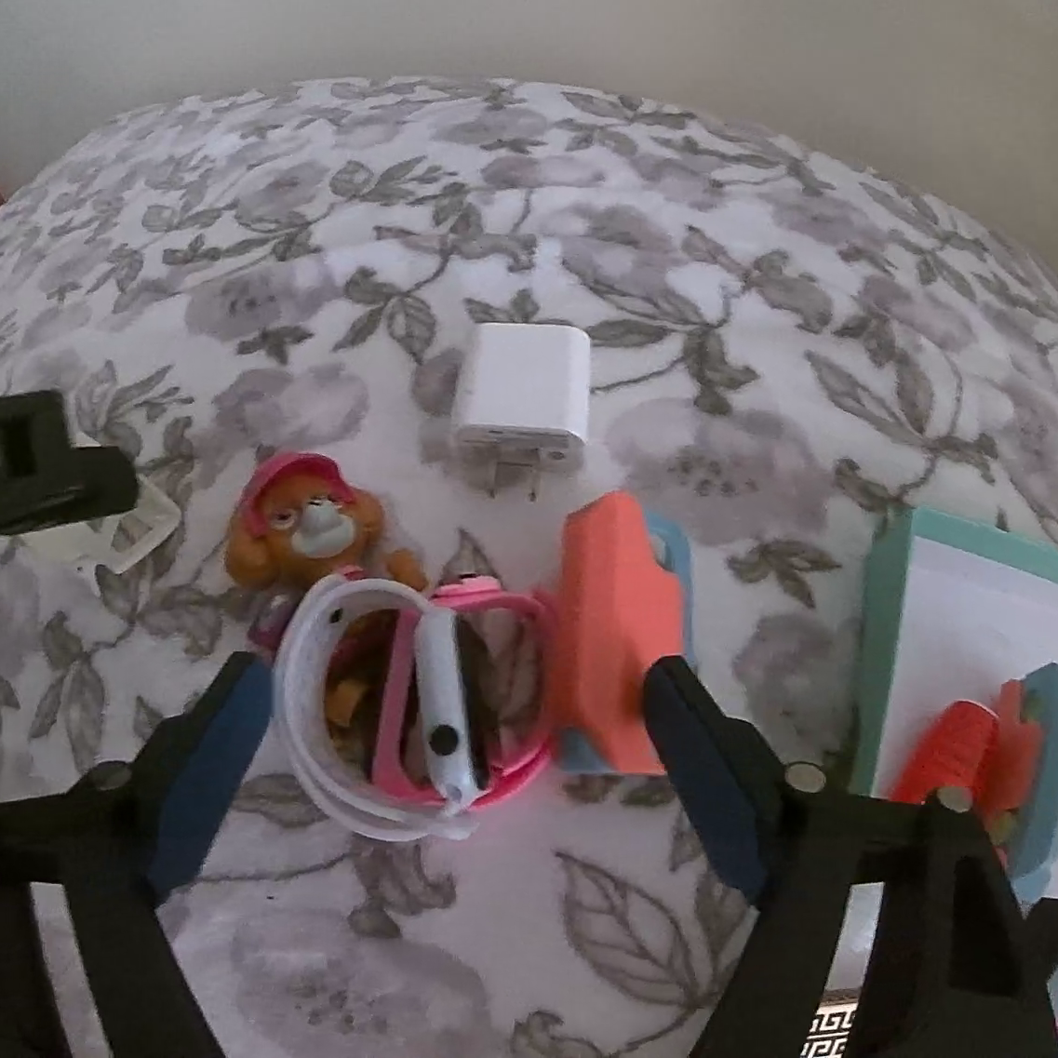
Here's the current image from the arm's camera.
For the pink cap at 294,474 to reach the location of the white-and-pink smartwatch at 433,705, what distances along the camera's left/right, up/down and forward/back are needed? 0.040 m to the right / 0.047 m down / 0.049 m back
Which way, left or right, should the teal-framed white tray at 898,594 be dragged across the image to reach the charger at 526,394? left
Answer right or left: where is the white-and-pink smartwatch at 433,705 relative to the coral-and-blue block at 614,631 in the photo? left
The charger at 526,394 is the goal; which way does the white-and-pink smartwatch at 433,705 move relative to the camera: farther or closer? farther
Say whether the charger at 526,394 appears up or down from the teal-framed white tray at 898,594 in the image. up
